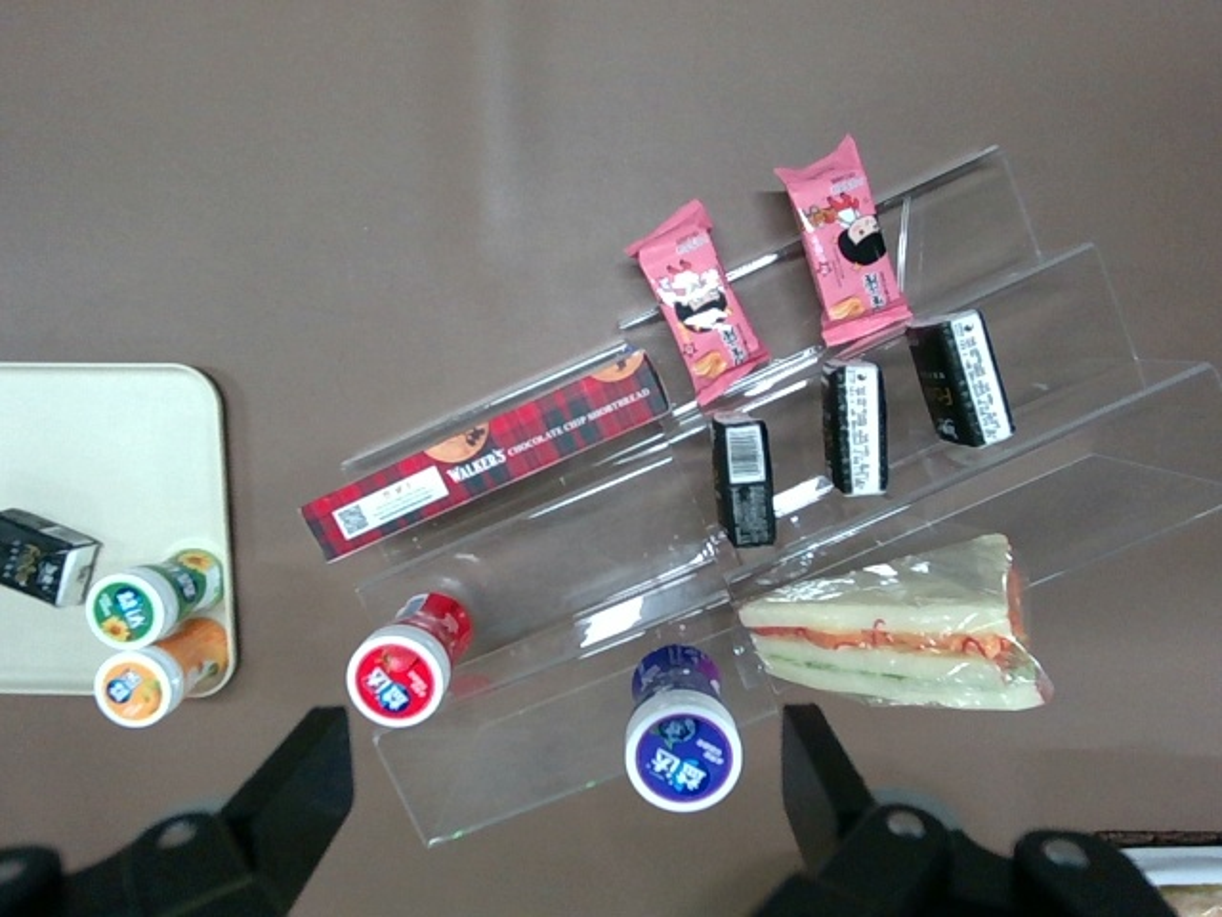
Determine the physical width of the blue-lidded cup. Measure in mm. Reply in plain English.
Looks like 49 millimetres.
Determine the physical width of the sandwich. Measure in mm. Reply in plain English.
Looks like 70 millimetres.
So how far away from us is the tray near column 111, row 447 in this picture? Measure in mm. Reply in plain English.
About 572 millimetres.
